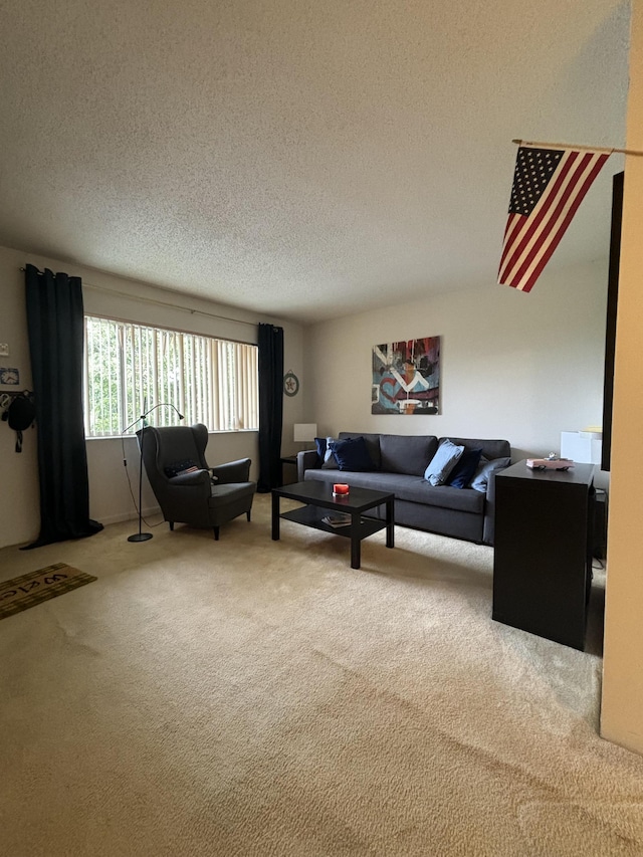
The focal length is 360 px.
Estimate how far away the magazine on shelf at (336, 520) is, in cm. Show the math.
Edge pixels: (321, 521), (351, 519)
Actual size ≈ 24.9 cm
Size in pixels = √((351 − 321)² + (521 − 519)²) = 30 px
Distance from the camera = focal length × actual size / size in pixels = 360 × 24.9 / 30 = 298.8 cm
